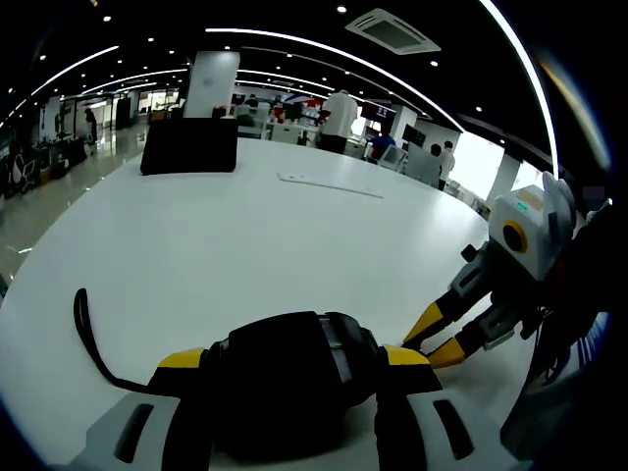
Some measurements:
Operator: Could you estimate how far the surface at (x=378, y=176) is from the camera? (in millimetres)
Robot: 672 millimetres.
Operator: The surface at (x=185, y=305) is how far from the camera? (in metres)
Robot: 0.152 metres.
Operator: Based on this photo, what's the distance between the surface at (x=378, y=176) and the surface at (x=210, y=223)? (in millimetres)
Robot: 614 millimetres.
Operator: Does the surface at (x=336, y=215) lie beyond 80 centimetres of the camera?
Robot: No.
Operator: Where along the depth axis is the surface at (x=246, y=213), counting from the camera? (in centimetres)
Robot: 28.5 centimetres.
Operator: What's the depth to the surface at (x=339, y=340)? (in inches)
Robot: 2.8 inches.
